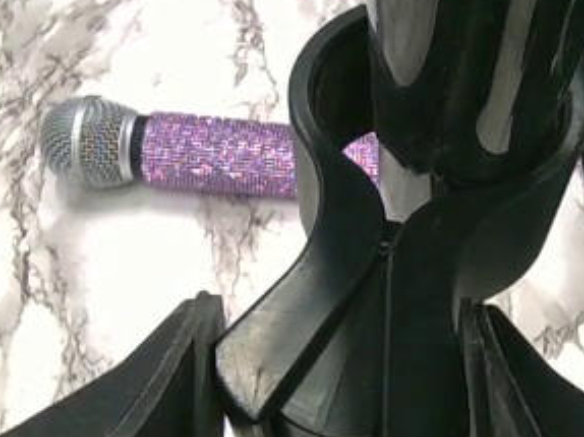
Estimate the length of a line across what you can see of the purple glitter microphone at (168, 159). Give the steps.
True size ≈ 3.9 cm
Opposite edges: (167, 187), (171, 114)
Size in pixels = √((171 - 167)² + (187 - 114)²) = 73 px
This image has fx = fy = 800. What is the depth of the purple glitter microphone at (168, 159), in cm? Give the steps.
Distance = focal length · true size / size in pixels = 800 · 3.9 / 73 = 42.7 cm
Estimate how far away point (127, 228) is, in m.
0.430
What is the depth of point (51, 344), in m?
0.388
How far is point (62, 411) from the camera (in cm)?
9.2
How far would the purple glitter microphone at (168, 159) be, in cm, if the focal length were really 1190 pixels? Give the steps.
Distance = focal length · true size / size in pixels = 1190 · 3.9 / 73 = 63.6 cm
